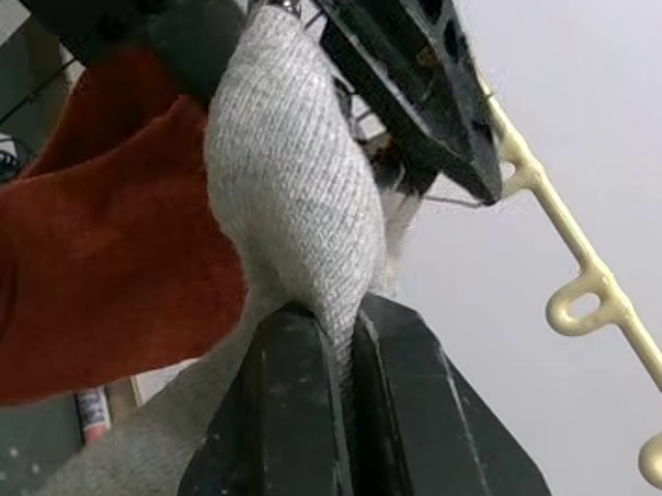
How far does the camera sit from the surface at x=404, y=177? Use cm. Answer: Around 13.9 cm.
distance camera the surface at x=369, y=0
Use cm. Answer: Estimated at 12.9 cm.
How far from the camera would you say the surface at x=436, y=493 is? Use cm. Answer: I'd estimate 6.4 cm.
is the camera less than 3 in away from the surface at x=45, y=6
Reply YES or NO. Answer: NO
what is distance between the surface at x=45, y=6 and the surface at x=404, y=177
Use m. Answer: They're about 0.072 m apart.
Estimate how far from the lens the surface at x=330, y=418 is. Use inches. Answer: It's 2.7 in away.
